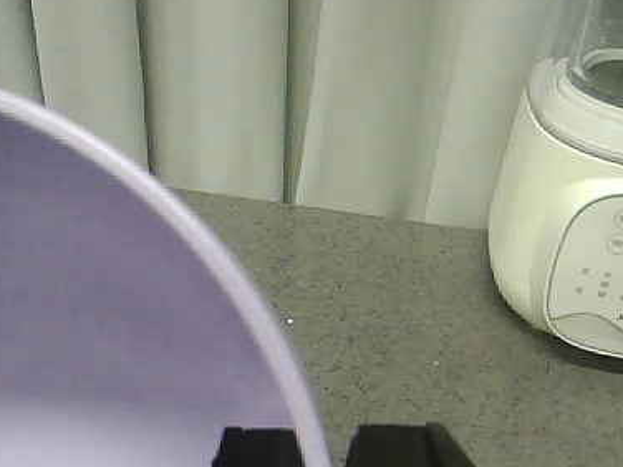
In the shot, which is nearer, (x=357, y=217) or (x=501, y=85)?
(x=501, y=85)

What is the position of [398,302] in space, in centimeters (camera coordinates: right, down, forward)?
(7.0, 5.6, 66.2)

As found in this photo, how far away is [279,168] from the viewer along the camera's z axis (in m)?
0.772

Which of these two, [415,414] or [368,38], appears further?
[368,38]

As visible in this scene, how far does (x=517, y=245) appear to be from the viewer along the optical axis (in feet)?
1.993

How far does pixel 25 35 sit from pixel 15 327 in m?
0.642

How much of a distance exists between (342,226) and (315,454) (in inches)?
26.05

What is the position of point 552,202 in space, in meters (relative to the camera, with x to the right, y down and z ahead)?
(0.164, -0.021, 0.560)

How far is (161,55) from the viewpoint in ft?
2.458

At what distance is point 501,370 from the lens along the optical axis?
0.599 m

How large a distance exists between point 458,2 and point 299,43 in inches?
5.45

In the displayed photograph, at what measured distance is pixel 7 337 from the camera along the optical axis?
0.530 feet

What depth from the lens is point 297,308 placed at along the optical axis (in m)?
0.646

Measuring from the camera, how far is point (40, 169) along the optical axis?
133mm

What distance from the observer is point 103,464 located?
16.3cm

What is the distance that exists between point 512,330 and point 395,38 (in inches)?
10.31

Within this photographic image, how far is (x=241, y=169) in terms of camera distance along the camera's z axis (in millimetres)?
776

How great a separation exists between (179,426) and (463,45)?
1.921 feet

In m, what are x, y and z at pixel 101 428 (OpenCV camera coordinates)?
(-0.041, 0.039, 0.162)

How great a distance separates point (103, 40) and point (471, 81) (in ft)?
1.043

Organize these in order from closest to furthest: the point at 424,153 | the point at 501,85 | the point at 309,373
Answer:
the point at 309,373, the point at 501,85, the point at 424,153

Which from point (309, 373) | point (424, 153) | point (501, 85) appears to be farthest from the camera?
point (424, 153)

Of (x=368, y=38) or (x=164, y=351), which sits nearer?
(x=164, y=351)
